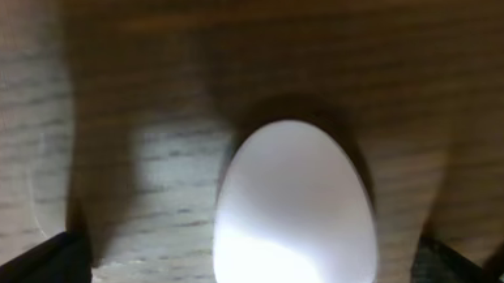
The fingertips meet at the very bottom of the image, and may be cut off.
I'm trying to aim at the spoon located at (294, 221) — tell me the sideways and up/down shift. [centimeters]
right 0.9 centimeters, up 1.7 centimeters
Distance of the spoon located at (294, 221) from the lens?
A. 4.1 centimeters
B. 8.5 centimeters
B.
